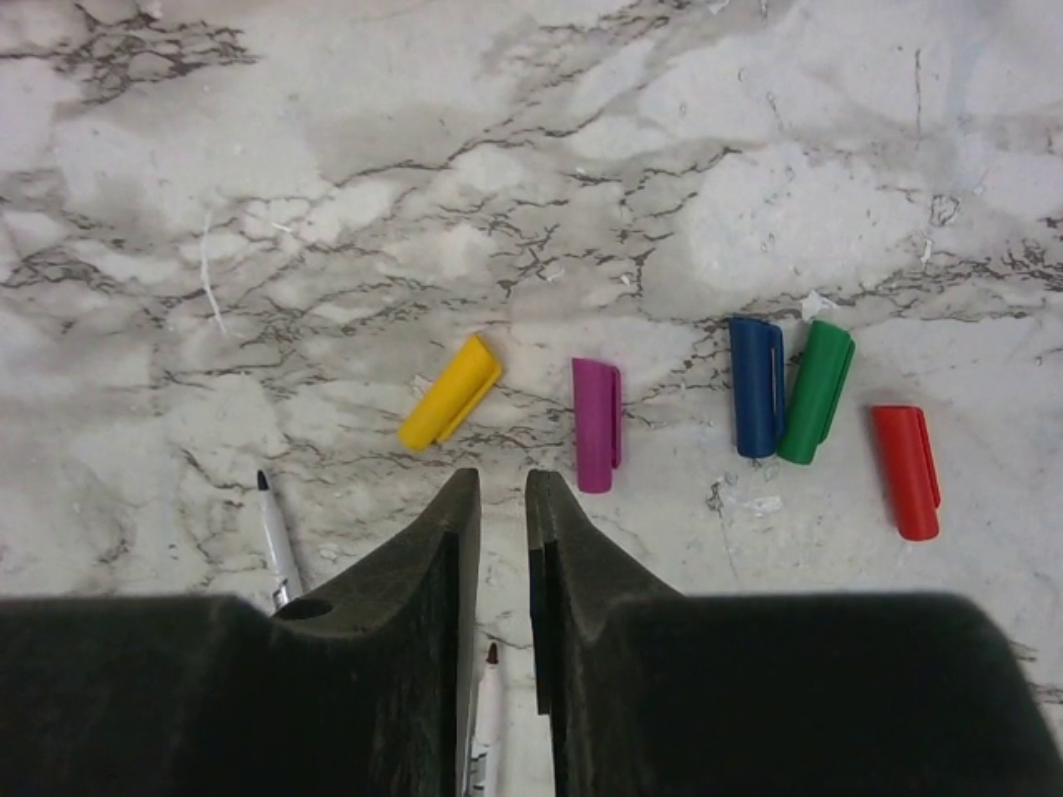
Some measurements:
Toward which side of the frame must the green cap near (827, 352) be moved to get to the purple cap near (595, 381)? Say left or right. left
Toward which side of the frame must the yellow cap near (474, 369) be moved to get to the green cap near (827, 352)? Say left or right. right
Which direction, right or left, would a robot push the yellow cap near (474, 369) to get it to the blue cap near (754, 339)? right
I'm curious, is the green cap near (827, 352) narrower than 1.3 inches? Reply YES or NO. YES
